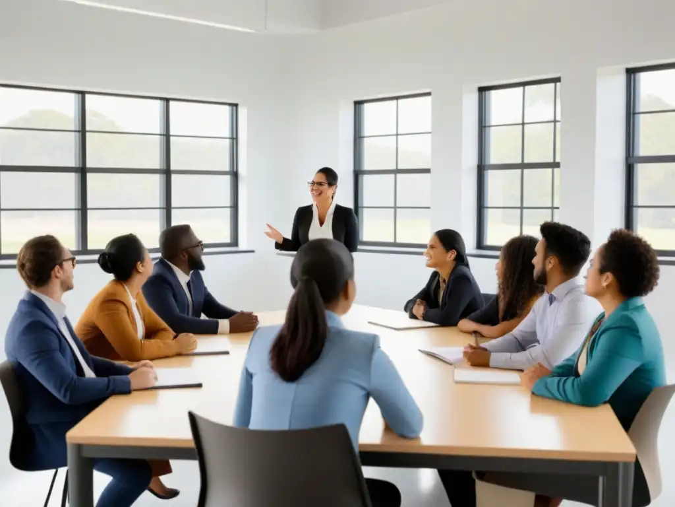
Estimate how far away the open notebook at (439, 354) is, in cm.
317.8
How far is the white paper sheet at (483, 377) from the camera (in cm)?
276.4
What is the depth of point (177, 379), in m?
2.764
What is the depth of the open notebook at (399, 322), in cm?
408.6
